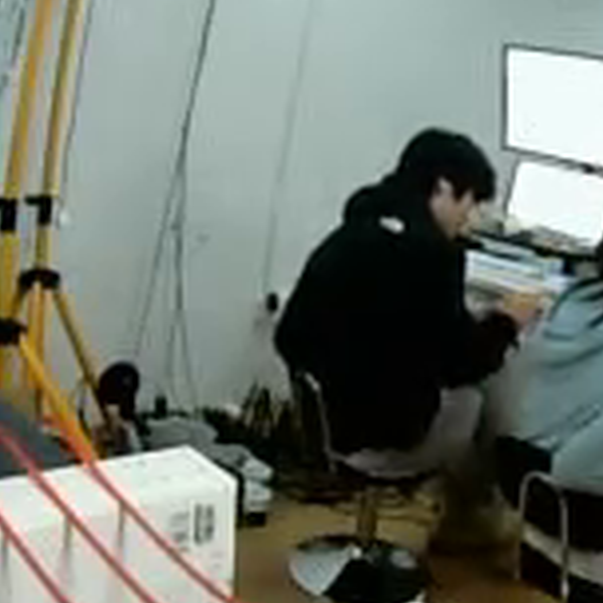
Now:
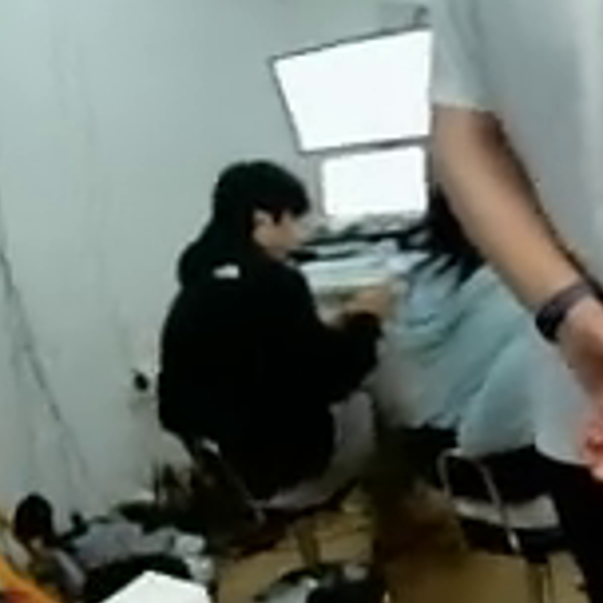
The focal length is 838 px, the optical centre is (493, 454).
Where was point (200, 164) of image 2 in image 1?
[403, 117]
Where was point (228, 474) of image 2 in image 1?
[318, 415]
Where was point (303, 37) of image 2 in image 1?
[542, 36]
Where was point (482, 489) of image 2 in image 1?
[554, 524]
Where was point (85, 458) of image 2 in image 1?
[190, 351]
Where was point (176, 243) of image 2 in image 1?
[352, 182]
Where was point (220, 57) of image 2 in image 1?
[457, 26]
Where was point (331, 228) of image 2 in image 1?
[506, 226]
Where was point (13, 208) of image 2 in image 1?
[212, 92]
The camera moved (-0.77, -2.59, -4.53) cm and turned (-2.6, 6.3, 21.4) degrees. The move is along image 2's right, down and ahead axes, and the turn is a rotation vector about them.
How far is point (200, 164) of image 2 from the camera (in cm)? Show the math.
Match in image 1: (403, 117)
Lens distortion: too large to triangulate
Depth ≈ 307.3 cm
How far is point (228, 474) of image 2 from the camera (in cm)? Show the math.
Match in image 1: (318, 415)
Lens distortion: too large to triangulate
Depth ≈ 181.4 cm
